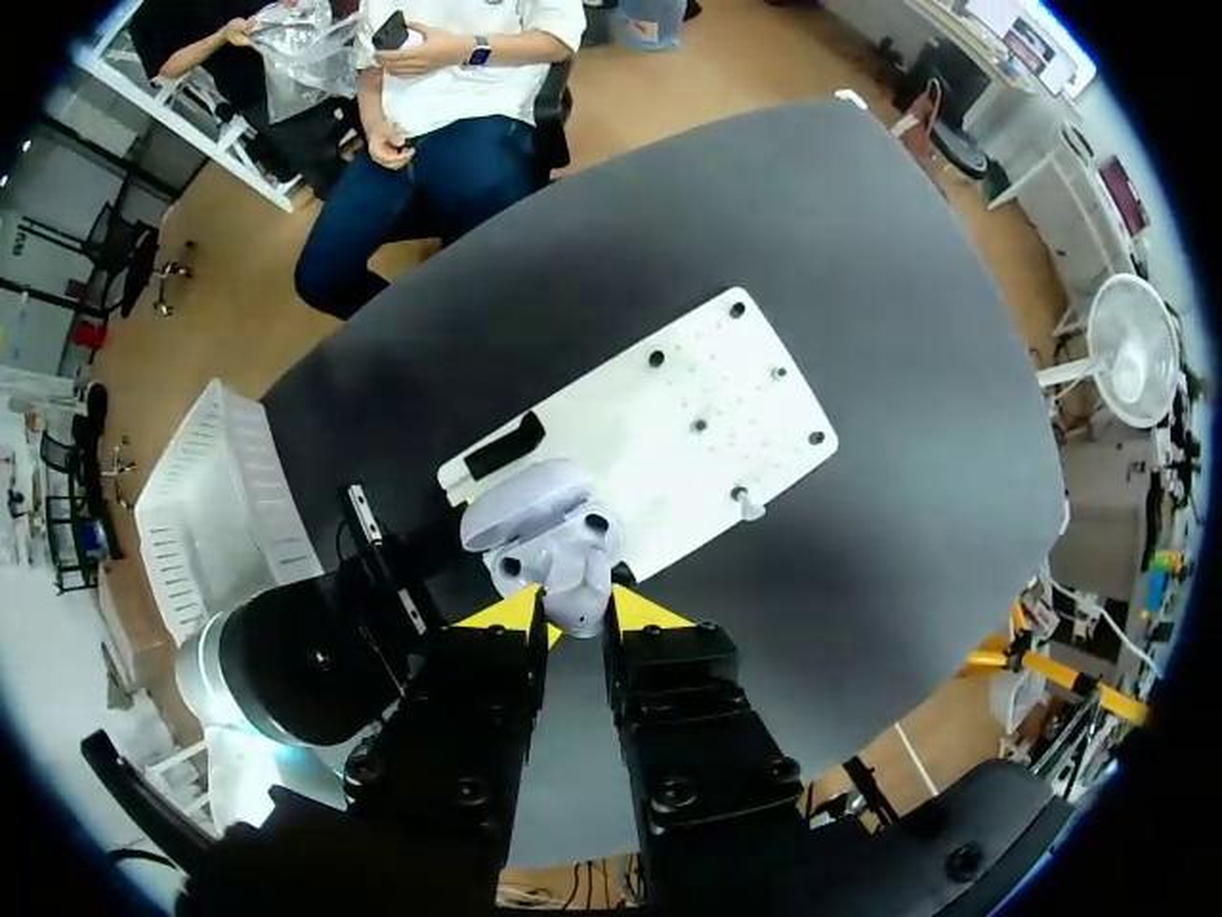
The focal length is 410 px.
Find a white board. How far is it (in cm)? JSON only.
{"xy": [711, 421], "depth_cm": 29.9}
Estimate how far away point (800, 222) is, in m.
0.306
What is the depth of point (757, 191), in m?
0.311
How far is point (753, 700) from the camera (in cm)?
28.8
